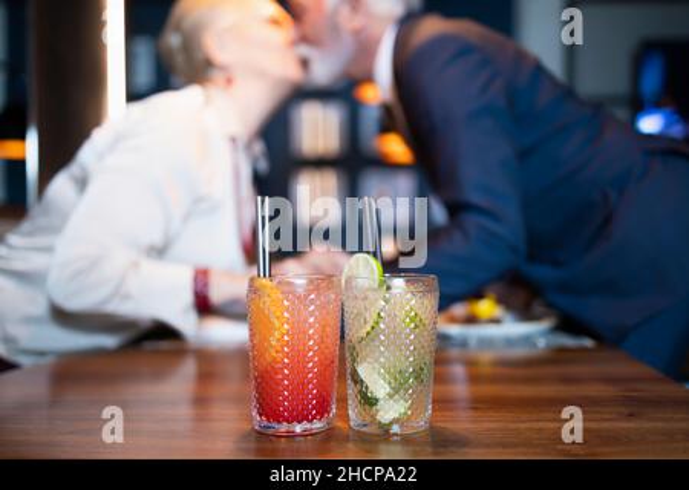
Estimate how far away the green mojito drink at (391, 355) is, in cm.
77.0
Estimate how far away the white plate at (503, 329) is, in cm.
148.6
